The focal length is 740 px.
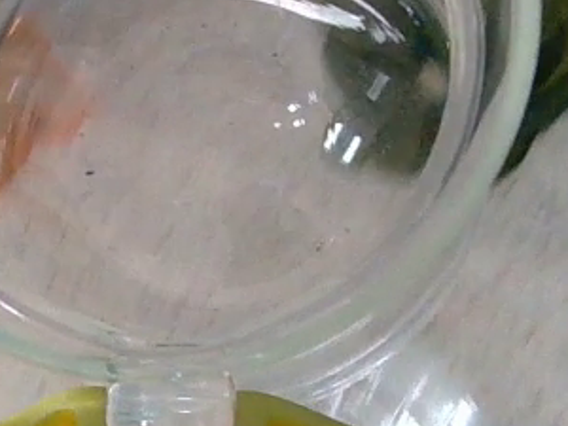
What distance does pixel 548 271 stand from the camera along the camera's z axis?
0.975 ft

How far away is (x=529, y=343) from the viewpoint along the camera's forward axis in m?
0.290

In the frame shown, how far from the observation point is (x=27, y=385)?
285 millimetres

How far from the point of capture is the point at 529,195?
12.02 inches

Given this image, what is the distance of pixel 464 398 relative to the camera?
285 mm

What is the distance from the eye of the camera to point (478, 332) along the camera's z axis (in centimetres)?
29.1

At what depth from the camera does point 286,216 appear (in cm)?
28.3

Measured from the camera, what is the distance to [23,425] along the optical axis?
0.080 meters

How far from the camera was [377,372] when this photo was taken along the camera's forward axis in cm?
28.7
